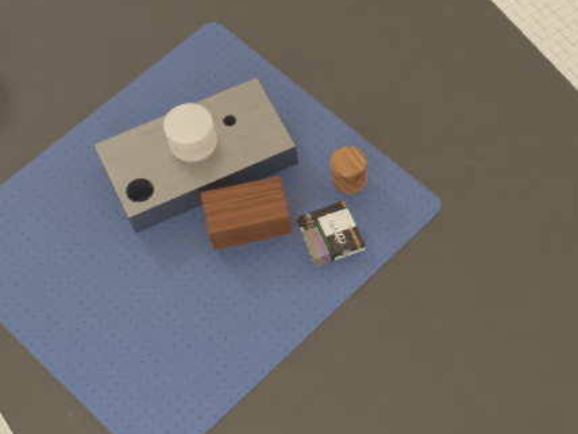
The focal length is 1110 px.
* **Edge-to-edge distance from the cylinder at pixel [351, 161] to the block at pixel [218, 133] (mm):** 32
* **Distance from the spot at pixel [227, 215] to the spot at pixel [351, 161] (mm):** 111
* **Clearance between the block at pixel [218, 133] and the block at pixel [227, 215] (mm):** 7
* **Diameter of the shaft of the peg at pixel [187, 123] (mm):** 39
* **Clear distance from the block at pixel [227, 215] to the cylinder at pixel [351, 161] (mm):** 43
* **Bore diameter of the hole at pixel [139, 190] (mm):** 23
